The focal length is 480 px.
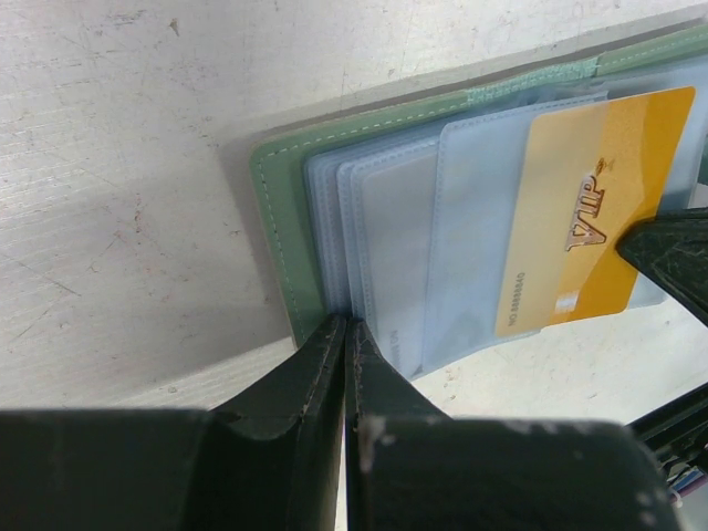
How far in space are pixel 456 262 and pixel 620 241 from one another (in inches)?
2.48

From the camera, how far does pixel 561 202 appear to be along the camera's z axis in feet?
0.48

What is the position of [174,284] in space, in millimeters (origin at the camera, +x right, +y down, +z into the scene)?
(-47, 5, 127)

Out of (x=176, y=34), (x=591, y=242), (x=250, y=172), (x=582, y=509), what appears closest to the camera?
(x=582, y=509)

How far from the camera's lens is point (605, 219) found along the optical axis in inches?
6.16

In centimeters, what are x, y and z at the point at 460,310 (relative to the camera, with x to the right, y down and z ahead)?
(3.6, 1.5, 16.1)

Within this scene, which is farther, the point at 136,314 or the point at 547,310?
the point at 547,310

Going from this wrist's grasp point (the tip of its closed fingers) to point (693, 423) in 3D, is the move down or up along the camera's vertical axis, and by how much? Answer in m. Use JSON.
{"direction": "down", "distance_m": 0.102}

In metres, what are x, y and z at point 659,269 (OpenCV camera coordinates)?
(0.104, 0.001, 0.159)

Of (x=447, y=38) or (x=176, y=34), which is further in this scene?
(x=447, y=38)

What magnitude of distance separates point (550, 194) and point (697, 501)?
0.49 m

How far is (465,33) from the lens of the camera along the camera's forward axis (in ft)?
0.41

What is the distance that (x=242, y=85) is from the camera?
10.9cm

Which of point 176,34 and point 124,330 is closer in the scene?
point 176,34

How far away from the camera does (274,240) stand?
130mm

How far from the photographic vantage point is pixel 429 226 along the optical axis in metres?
0.14

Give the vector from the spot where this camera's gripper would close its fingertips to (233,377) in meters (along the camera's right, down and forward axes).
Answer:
(-0.035, 0.017, 0.003)

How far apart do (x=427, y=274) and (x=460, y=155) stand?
38 millimetres

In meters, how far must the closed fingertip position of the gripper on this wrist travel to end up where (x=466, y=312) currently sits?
0.04

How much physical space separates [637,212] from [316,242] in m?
0.11

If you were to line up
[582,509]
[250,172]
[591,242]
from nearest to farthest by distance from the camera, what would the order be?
[582,509]
[250,172]
[591,242]

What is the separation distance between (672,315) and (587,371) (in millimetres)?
60

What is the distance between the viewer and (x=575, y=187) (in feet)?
0.48

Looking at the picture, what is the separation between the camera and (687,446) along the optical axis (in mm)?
373

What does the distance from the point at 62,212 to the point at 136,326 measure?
0.04 metres

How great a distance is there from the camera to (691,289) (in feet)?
0.51

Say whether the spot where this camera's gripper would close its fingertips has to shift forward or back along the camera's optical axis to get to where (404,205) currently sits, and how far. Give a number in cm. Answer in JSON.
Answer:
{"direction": "back", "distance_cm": 1.9}
